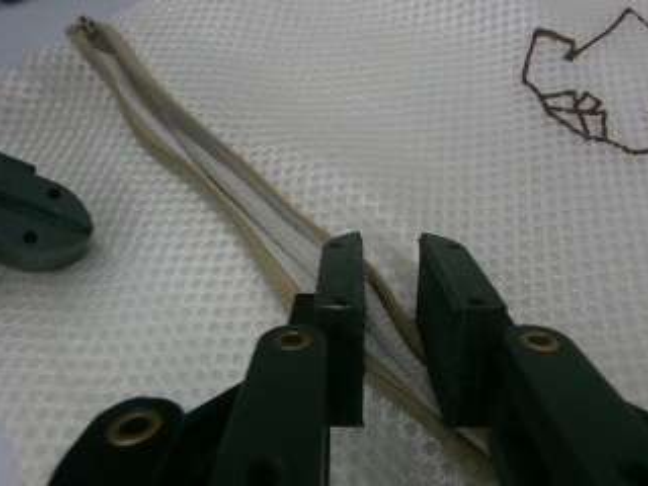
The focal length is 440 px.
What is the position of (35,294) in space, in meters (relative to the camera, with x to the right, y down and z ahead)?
(-0.078, 0.014, 0.124)

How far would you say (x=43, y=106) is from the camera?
6.06 inches

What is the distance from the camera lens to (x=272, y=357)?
0.204 feet

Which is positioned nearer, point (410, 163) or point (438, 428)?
point (438, 428)

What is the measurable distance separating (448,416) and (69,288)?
0.340 feet

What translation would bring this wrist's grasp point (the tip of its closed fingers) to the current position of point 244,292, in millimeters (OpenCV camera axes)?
(-37, 7, 5)

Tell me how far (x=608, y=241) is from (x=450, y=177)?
45 mm

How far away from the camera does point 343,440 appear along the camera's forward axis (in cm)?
9.0

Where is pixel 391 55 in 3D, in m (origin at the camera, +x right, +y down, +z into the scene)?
(0.024, -0.065, 0.151)

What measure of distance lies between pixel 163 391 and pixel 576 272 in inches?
4.03

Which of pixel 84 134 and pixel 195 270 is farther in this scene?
pixel 84 134

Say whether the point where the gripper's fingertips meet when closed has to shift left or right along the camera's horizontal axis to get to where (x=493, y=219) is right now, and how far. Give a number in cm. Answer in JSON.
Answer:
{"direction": "right", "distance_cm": 2.9}

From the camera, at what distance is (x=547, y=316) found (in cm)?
10.2

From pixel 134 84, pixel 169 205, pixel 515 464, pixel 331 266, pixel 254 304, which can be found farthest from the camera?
pixel 134 84

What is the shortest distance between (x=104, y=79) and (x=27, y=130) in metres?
0.030

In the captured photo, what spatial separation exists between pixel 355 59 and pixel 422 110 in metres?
0.032

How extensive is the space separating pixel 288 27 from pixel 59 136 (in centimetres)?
8.7

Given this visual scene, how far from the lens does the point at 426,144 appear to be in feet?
0.430

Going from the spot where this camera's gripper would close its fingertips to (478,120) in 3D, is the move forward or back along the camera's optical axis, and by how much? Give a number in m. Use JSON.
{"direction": "forward", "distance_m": 0.022}

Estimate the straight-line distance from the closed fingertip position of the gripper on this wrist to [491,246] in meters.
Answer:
0.028

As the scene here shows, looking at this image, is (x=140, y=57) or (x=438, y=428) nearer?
(x=438, y=428)

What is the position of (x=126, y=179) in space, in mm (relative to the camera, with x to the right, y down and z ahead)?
(-60, -19, 138)

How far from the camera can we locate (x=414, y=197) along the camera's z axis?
12.2 centimetres

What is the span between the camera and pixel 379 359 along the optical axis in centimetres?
9.1

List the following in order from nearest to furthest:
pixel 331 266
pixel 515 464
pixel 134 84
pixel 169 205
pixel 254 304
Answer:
1. pixel 515 464
2. pixel 331 266
3. pixel 254 304
4. pixel 169 205
5. pixel 134 84

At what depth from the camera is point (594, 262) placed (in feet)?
0.353

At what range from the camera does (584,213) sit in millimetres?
114
